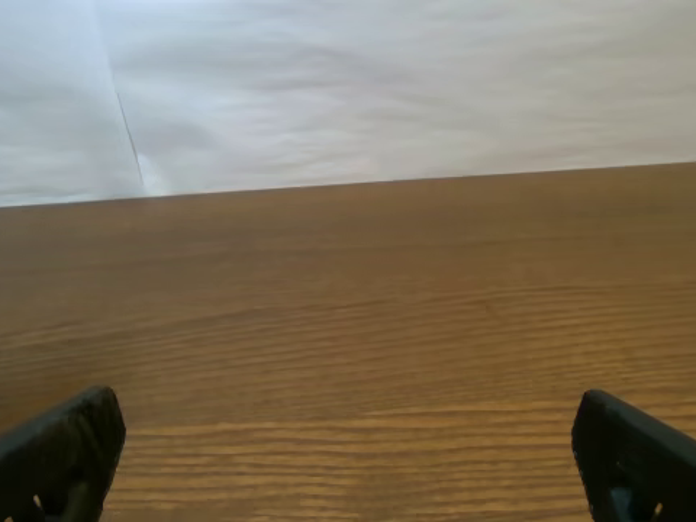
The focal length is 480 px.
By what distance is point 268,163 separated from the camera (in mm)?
615

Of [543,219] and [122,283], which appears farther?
[543,219]

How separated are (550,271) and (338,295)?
0.20 m

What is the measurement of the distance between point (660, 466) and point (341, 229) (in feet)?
1.52

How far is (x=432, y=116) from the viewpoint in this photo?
59.2cm

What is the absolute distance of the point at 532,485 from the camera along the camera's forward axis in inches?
10.43

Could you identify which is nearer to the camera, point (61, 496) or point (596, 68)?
point (61, 496)

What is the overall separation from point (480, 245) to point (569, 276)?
0.09 m

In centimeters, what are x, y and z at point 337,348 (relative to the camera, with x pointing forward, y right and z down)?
(36.6, -0.8, 6.8)

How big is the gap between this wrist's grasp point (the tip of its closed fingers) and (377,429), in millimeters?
216

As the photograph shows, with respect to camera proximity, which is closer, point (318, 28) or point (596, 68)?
point (318, 28)

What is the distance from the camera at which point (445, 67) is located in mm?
561

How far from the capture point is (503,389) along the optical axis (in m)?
0.33

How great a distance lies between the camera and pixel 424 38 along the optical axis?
542mm

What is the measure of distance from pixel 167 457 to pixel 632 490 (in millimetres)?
276

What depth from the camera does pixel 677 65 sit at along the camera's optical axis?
577 millimetres

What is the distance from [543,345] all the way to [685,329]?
0.12 metres

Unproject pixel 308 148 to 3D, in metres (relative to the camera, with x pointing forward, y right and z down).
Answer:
(0.606, -0.051, -0.143)

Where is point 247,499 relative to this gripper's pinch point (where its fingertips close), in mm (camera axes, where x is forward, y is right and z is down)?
(165, -56, 103)

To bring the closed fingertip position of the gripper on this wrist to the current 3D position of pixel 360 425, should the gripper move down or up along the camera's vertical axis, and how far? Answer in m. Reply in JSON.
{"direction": "down", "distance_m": 0.074}

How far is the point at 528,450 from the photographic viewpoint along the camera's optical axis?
0.28 metres

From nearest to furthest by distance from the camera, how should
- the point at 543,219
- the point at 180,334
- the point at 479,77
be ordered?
1. the point at 180,334
2. the point at 543,219
3. the point at 479,77

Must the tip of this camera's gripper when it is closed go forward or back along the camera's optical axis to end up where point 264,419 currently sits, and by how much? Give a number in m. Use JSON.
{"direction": "forward", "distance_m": 0.212}

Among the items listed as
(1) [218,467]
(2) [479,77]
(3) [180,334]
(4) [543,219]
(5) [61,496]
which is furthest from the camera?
(2) [479,77]

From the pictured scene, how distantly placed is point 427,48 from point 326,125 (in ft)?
0.48

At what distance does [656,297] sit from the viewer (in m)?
0.40

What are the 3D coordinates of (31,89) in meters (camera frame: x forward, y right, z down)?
(0.552, -0.371, -0.201)
